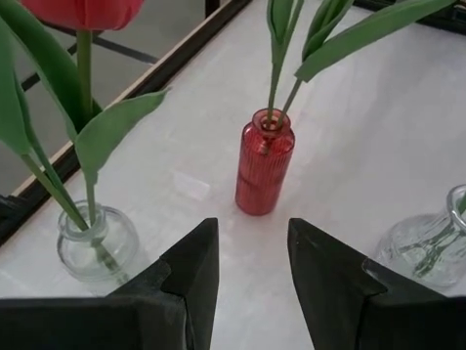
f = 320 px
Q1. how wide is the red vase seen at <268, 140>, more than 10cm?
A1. No

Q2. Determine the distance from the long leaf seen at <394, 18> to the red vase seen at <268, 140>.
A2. About 14.3cm

